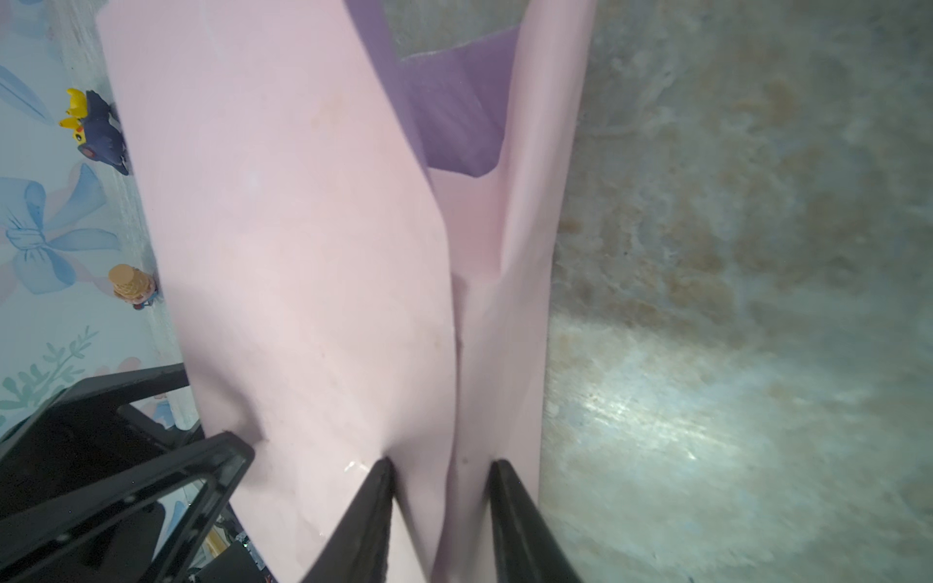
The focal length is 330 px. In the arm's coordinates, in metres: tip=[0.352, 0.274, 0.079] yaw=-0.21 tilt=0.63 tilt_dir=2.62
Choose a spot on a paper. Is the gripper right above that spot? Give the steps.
Paper: pixel (351, 183)
Going straight down, the gripper lands at: (438, 478)
Error right in the picture ≈ -0.011 m
Error up in the picture ≈ 0.076 m
Picture right, in the arm's axes = (cos(yaw), sin(yaw)) = (cos(-0.21), sin(-0.21)) = (0.978, -0.208)
Picture up, in the arm's axes = (-sin(yaw), cos(yaw)) = (0.208, 0.978)
Move = error right × picture right + error up × picture up = -0.011 × (0.978, -0.208) + 0.076 × (0.208, 0.978) = (0.005, 0.077) m
New position = tip + move = (0.352, 0.274) + (0.005, 0.077) = (0.357, 0.351) m
Length of the move = √(0.005² + 0.077²) = 0.077 m
Lined up (within 0.02 m)? 0.077 ≥ 0.02, so no
